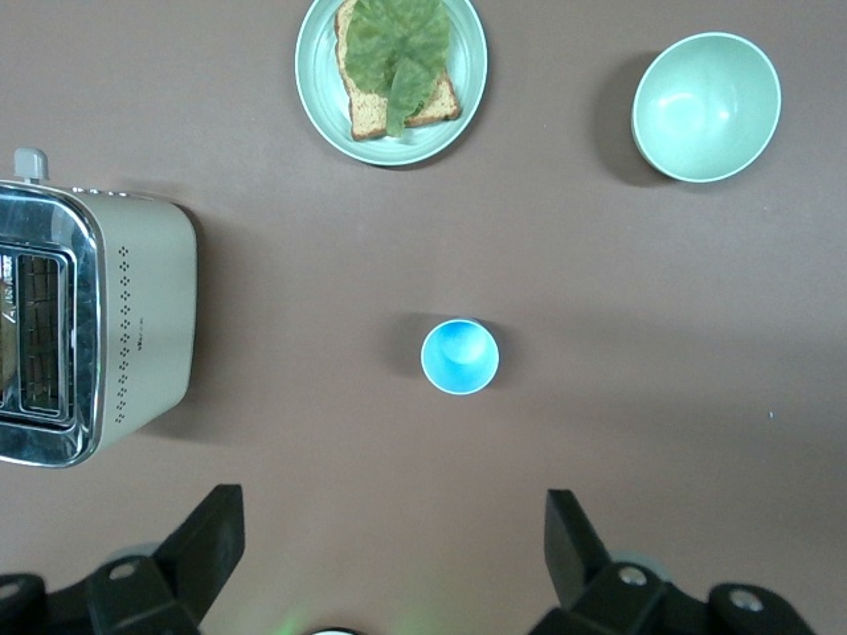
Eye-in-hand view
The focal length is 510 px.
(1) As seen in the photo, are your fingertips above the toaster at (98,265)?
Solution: no
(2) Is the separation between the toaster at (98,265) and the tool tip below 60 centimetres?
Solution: yes
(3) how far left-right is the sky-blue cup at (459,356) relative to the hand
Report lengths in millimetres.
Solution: right by 47 millimetres
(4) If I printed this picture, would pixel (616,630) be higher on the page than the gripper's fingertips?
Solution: no
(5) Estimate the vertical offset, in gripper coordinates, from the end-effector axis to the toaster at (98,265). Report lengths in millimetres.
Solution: up by 88 millimetres
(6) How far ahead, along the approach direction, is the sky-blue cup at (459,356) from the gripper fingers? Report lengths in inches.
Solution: 16.9 inches
